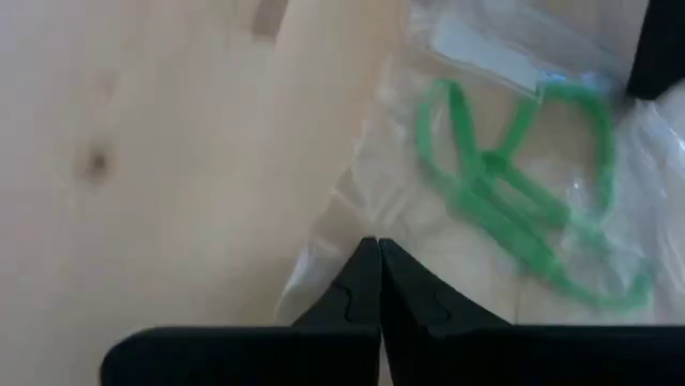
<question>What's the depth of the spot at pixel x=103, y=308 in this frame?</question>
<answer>9 centimetres</answer>
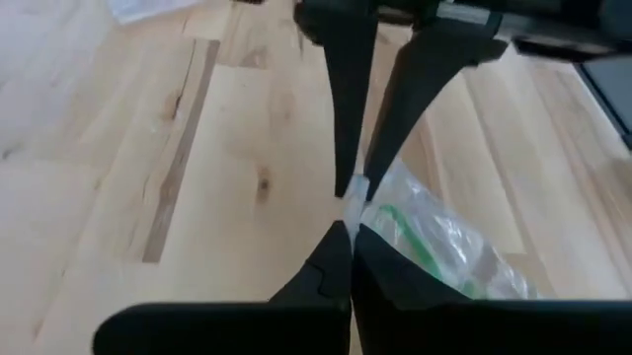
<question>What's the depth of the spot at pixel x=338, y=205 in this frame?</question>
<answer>20 centimetres</answer>
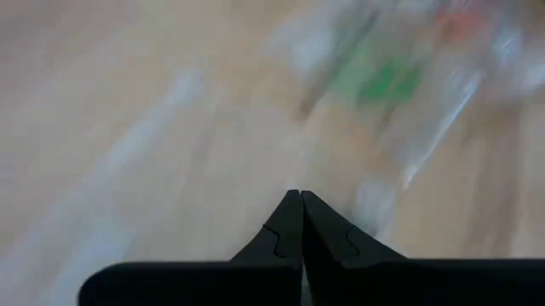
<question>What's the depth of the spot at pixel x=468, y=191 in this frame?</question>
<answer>19 centimetres</answer>
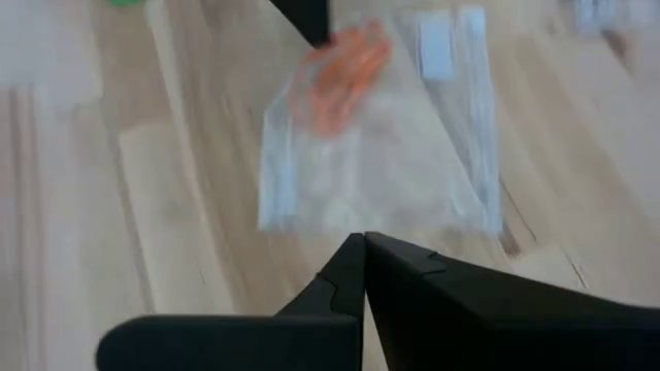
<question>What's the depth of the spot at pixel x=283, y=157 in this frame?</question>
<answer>23 centimetres</answer>
